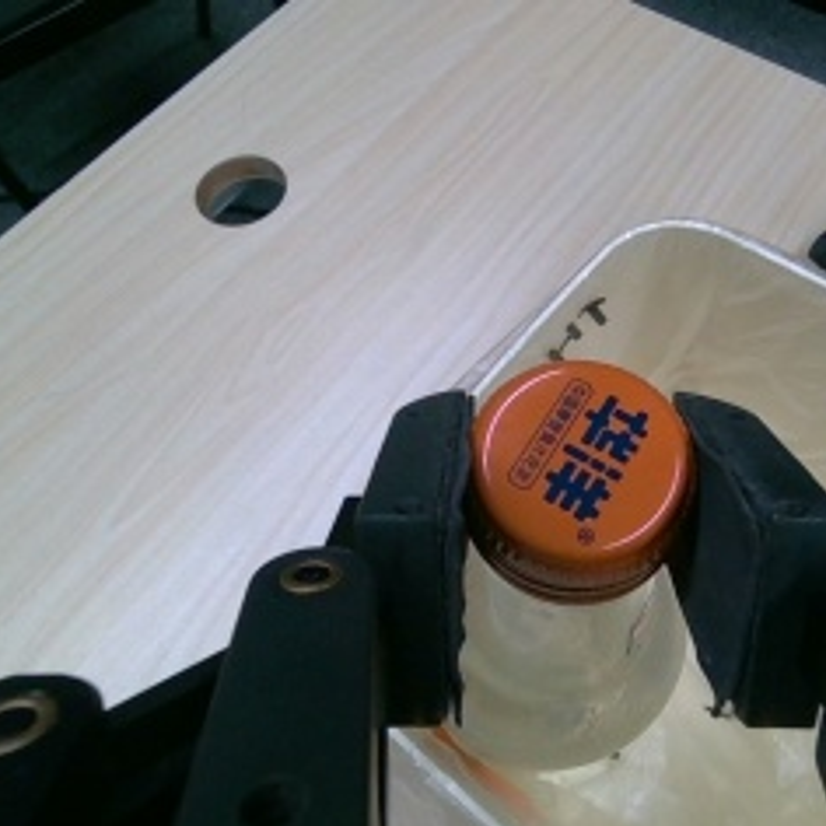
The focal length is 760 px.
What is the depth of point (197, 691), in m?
0.066
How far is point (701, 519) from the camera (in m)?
0.090
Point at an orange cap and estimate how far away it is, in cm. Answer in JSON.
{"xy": [582, 463], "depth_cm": 9.1}
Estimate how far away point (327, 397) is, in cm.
35.4
